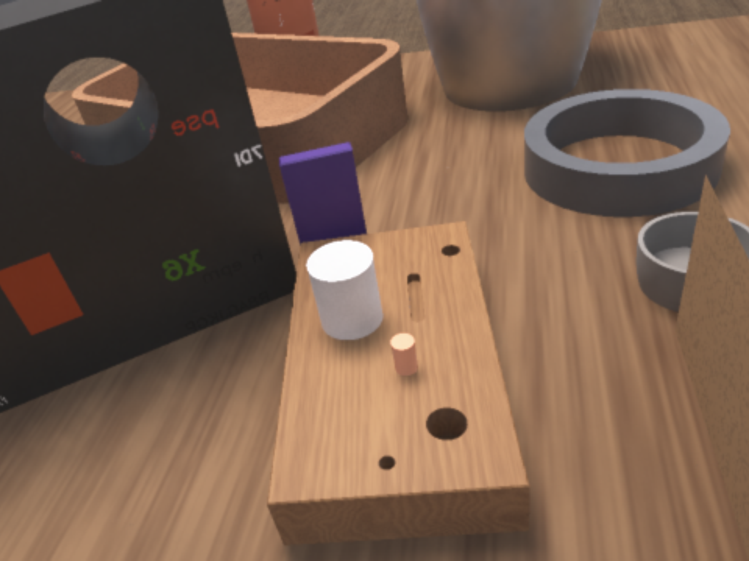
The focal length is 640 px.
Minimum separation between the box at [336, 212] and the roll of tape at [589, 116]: 9.9 cm
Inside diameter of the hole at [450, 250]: 0.8 cm
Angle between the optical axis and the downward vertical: 52 deg
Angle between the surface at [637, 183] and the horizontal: 89 deg
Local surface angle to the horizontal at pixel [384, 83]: 90 deg
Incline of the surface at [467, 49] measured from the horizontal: 79 deg
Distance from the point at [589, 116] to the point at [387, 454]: 26.4 cm
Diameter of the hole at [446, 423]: 1.3 cm
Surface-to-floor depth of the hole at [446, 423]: 1.4 cm
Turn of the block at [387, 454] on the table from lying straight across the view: 89 deg
